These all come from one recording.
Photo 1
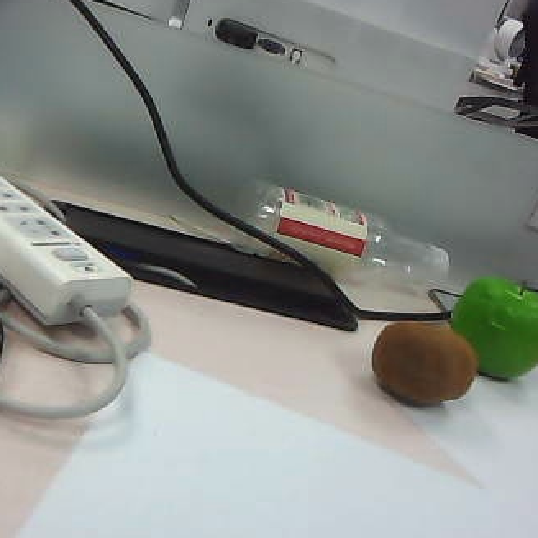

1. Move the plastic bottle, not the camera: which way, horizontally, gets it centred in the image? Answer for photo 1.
left
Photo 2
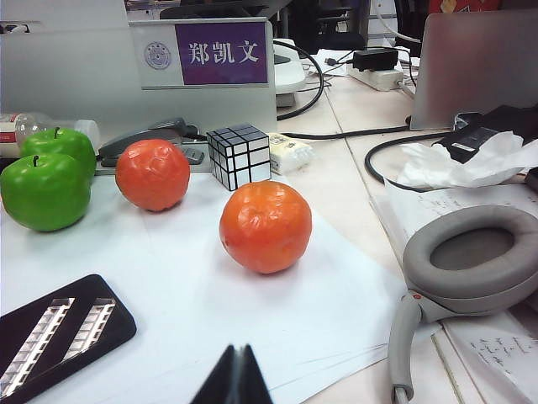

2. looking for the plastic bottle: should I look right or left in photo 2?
left
